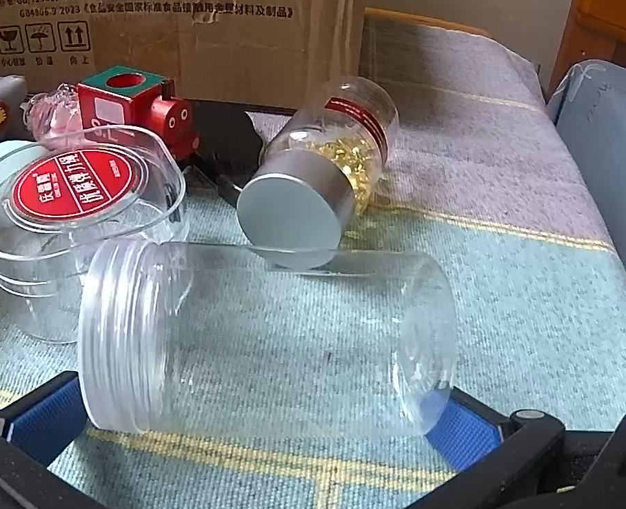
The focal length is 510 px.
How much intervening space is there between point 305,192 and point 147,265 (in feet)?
0.228

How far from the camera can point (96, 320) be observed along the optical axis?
0.108 metres

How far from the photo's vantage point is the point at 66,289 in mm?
146

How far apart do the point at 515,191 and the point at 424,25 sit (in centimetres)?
28.5

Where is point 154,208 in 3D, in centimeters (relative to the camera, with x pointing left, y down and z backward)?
(4.9, -1.4, -15.5)

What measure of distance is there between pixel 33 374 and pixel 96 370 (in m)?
0.060

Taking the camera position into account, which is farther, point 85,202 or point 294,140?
point 294,140

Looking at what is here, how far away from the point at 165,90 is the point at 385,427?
15.9 cm

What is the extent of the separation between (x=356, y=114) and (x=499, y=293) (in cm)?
9.3

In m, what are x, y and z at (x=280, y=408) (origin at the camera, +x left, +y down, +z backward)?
(0.009, 0.047, -0.152)

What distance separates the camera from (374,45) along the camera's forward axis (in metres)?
0.398

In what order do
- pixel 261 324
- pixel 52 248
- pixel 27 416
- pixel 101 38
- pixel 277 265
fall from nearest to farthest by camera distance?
pixel 27 416 < pixel 52 248 < pixel 261 324 < pixel 277 265 < pixel 101 38

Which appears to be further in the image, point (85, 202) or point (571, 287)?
point (571, 287)

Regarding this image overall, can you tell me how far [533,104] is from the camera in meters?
0.352

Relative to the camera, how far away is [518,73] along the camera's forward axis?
1.393ft

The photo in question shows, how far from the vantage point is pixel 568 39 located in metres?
0.896

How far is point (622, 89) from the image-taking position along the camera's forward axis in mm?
752

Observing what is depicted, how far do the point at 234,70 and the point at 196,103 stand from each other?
0.094 ft

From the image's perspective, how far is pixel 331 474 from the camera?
0.136m

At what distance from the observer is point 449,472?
0.140 m

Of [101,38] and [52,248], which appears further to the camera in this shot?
[101,38]

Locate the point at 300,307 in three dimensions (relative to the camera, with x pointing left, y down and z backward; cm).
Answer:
(0.4, 1.9, -18.3)

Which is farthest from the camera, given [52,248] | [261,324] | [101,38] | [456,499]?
[101,38]
